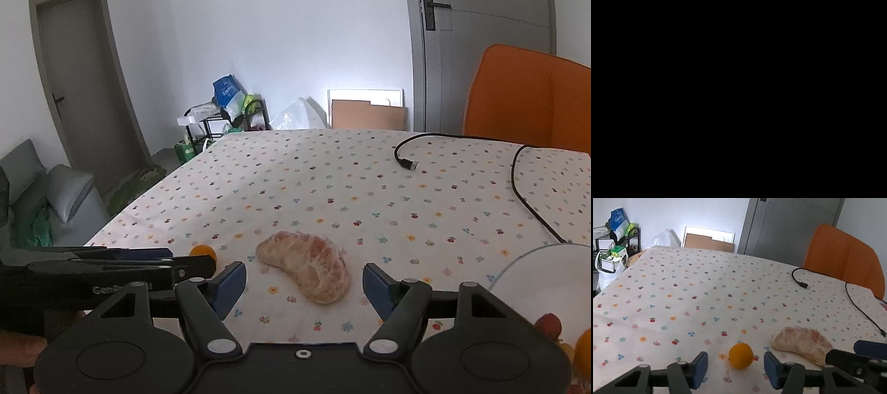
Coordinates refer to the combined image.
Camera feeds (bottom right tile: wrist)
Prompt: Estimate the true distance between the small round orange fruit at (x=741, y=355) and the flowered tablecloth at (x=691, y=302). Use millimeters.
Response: 117 mm

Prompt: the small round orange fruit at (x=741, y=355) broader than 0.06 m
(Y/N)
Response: N

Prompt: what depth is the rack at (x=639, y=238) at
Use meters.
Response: 1.45 m

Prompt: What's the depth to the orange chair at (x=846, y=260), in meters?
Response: 0.65 m

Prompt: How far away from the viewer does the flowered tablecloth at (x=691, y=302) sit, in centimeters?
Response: 24 cm

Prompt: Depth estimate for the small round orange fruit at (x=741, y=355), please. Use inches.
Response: 6 in

